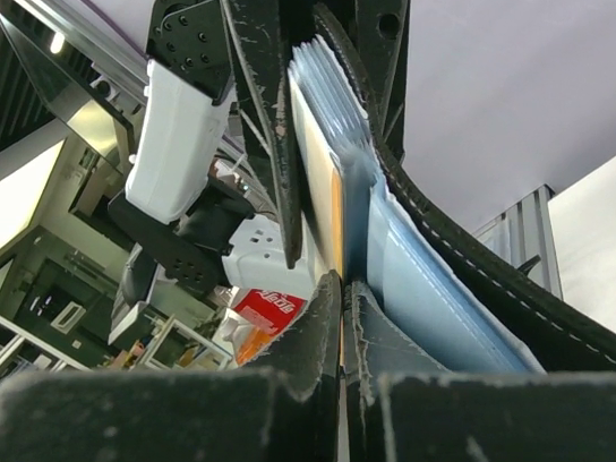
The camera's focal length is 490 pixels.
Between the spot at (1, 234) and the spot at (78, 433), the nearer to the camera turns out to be the spot at (78, 433).
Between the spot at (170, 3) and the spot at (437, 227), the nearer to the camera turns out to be the spot at (437, 227).
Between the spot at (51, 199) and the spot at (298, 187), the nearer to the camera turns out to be the spot at (298, 187).
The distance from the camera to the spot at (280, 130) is 16.3 cm.
